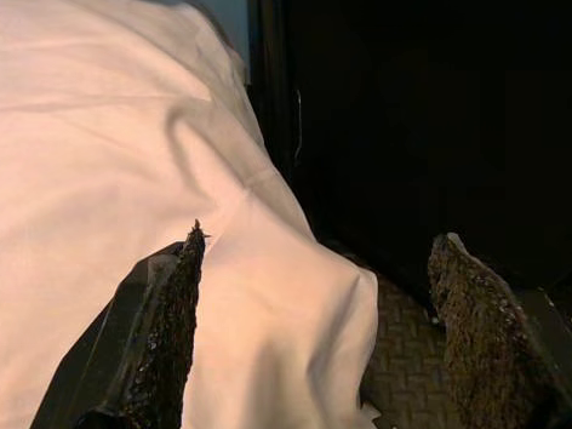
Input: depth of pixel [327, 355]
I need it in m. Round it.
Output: I'd say 0.23m.
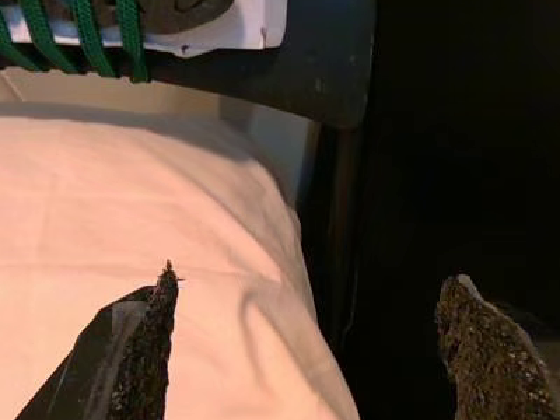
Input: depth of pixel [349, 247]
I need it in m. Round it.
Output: I'd say 0.48m.
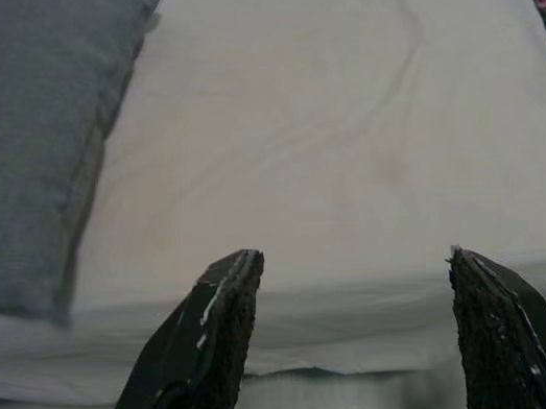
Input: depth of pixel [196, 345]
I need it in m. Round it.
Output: I'd say 0.08m.
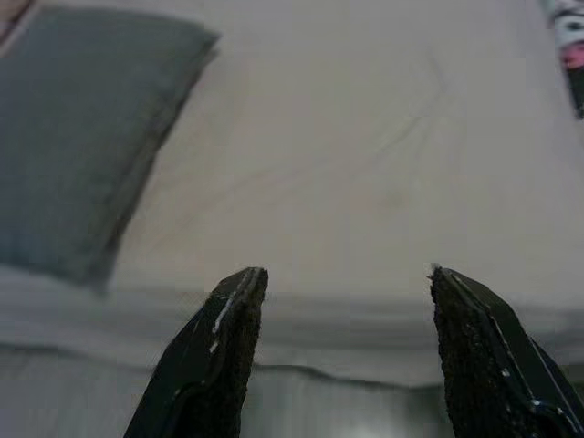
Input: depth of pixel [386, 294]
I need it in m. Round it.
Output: I'd say 0.42m.
